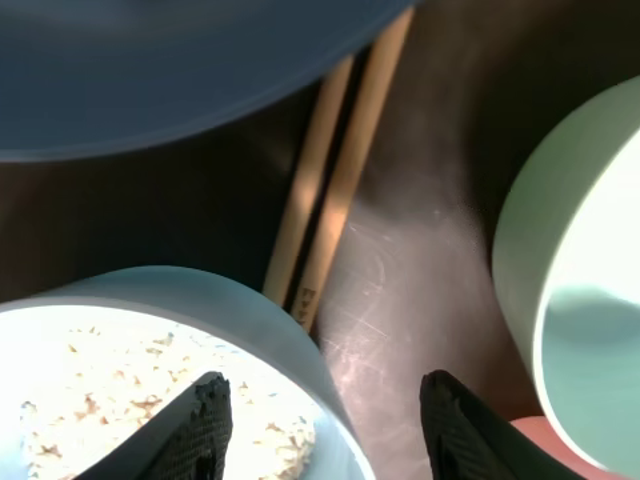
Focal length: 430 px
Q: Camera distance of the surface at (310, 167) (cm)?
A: ~12.7 centimetres
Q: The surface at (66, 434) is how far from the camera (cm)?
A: ~14.1 centimetres
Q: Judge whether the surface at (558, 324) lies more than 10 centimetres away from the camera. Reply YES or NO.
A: YES
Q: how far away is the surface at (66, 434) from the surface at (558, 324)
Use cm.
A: ~17.1 centimetres
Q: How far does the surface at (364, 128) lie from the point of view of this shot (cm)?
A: ~12.2 centimetres
